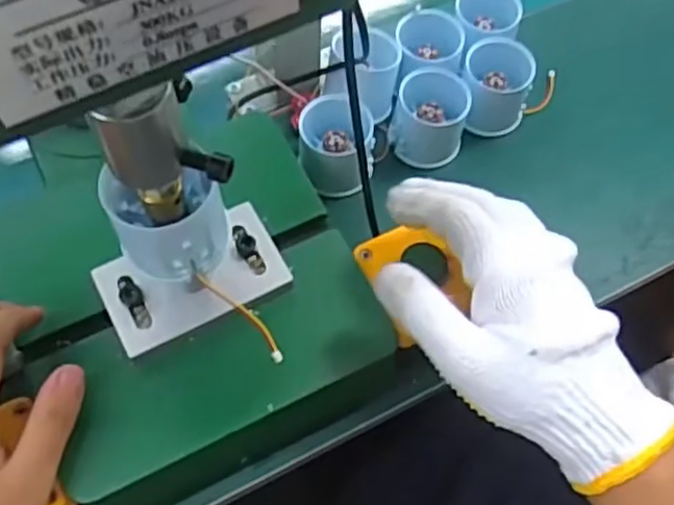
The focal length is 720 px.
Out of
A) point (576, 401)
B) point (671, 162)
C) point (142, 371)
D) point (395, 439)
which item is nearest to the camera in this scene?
point (576, 401)

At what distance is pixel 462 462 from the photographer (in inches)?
17.34

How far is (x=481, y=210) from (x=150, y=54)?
22.1 centimetres

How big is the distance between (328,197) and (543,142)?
0.596 ft

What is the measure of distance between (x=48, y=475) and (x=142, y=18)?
0.867 feet

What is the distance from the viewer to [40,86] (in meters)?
0.167

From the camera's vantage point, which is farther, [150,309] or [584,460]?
[150,309]

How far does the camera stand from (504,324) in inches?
13.35

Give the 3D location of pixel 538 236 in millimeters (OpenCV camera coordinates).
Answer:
(104, -8, 372)

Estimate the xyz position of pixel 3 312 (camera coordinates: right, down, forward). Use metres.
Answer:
(-0.170, 0.031, 0.379)

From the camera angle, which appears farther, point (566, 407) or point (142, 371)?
point (142, 371)

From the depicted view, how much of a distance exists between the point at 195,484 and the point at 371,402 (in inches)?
4.59

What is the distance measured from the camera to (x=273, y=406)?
0.390 m

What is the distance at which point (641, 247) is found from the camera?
51.8 cm

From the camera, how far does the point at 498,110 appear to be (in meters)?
0.545

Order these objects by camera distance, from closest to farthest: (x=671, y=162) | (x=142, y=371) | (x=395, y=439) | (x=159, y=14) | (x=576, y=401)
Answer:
(x=159, y=14), (x=576, y=401), (x=142, y=371), (x=395, y=439), (x=671, y=162)

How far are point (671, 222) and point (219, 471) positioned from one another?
14.51 inches

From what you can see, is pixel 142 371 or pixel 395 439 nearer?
pixel 142 371

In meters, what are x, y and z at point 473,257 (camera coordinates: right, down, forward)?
(0.066, 0.003, 0.348)

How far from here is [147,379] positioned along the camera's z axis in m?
0.397

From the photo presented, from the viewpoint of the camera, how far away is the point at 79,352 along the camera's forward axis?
40.0cm

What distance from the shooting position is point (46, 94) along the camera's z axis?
6.66 inches

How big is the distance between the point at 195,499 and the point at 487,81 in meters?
0.355
